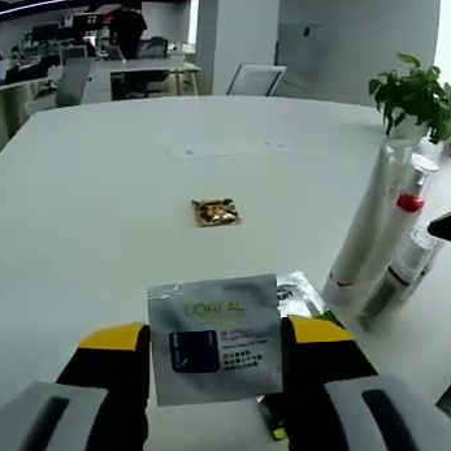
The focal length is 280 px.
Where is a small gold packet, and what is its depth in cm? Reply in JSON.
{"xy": [220, 212], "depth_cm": 41.1}
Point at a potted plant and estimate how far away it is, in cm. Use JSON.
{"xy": [416, 105], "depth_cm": 71.4}
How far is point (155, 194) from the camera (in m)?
0.45
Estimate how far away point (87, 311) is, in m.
0.25
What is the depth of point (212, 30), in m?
2.51
